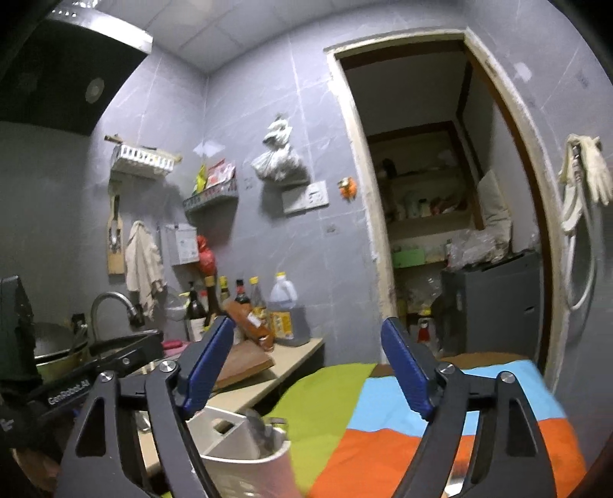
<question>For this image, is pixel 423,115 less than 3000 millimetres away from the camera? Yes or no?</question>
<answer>Yes</answer>
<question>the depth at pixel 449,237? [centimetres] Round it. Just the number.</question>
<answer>172</answer>
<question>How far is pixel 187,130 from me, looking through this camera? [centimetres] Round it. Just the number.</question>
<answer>98</answer>
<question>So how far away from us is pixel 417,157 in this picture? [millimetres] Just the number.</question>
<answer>1805</answer>
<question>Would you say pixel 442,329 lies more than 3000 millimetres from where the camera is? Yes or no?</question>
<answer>No</answer>
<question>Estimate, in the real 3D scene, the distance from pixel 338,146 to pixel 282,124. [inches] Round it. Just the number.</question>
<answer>9</answer>
